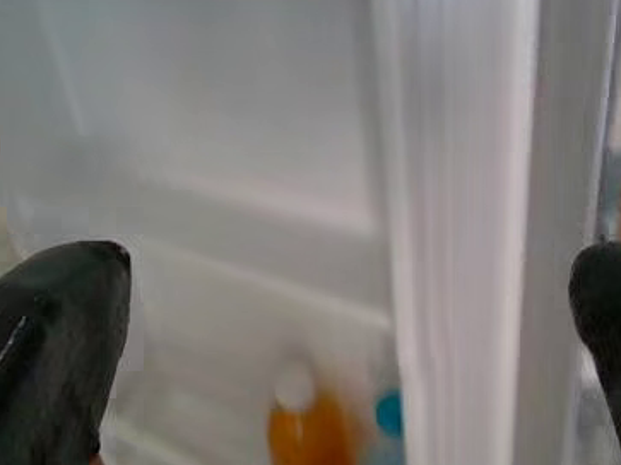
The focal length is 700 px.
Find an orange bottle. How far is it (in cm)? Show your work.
Location: (310, 431)
Edge pixels: (271, 451), (350, 447)
Size in pixels = √((350 − 271)² + (451 − 447)²) = 79 px
Actual size ≈ 5.6 cm
Distance = focal length × actual size / size in pixels = 700 × 5.6 / 79 = 49.6 cm
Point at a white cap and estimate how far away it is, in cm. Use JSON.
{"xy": [295, 388], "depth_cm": 47.0}
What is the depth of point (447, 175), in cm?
23.6
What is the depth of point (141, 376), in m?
0.611
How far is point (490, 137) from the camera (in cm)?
23.2
